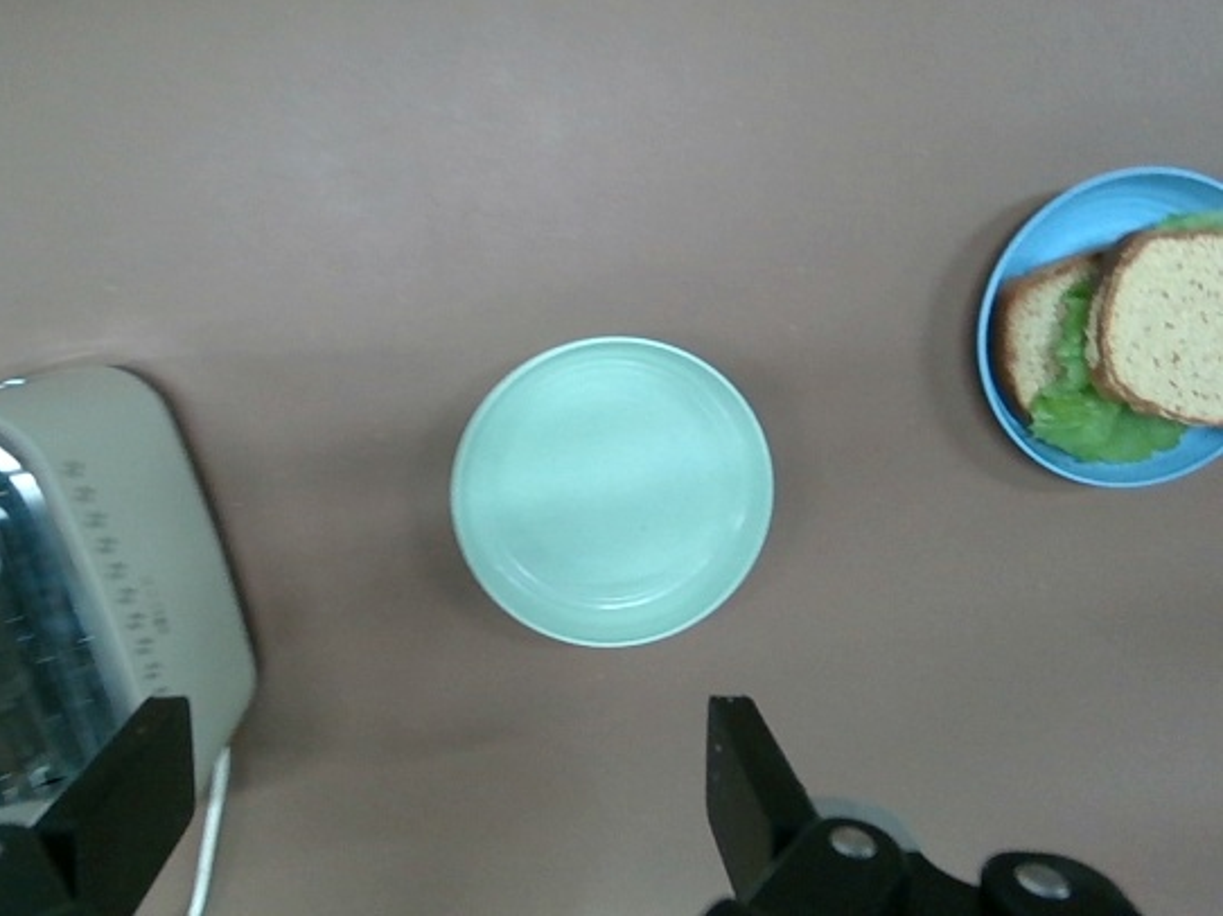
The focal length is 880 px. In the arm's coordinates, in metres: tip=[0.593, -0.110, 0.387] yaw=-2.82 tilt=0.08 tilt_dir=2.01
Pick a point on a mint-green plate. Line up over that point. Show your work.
Mint-green plate: pixel (614, 463)
Spot straight below the gripper: (485, 377)
Gap right in the image ≈ 0.080 m
Gap up in the image ≈ -0.056 m
Image right, in the arm's axes = (cos(yaw), sin(yaw)) = (cos(-2.82), sin(-2.82)) = (-0.949, -0.316)
Image up, in the arm's axes = (-sin(yaw), cos(yaw)) = (0.316, -0.949)
Move = gap right * image right + gap up * image up = 0.080 * (-0.949, -0.316) + (-0.056) * (0.316, -0.949) = (-0.094, 0.028) m
New position = tip + move = (0.593, -0.110) + (-0.094, 0.028) = (0.499, -0.082) m
Distance to move = sqrt((-0.094)^2 + 0.028^2) = 0.098 m
Lined up before moving (within 0.02 m)? 0.098 >= 0.02, so no
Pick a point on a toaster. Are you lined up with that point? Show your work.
Toaster: pixel (1, 560)
Spot straight below the gripper: (485, 377)
Gap right in the image ≈ -0.210 m
Gap up in the image ≈ -0.046 m
Image right, in the arm's axes = (cos(yaw), sin(yaw)) = (cos(-2.82), sin(-2.82)) = (-0.949, -0.316)
Image up, in the arm's axes = (-sin(yaw), cos(yaw)) = (0.316, -0.949)
Move = gap right * image right + gap up * image up = -0.210 * (-0.949, -0.316) + (-0.046) * (0.316, -0.949) = (0.185, 0.110) m
New position = tip + move = (0.593, -0.110) + (0.185, 0.110) = (0.778, 0.000) m
Distance to move = sqrt(0.185^2 + 0.110^2) = 0.215 m
Lined up (within 0.02 m)? 0.215 >= 0.02, so no
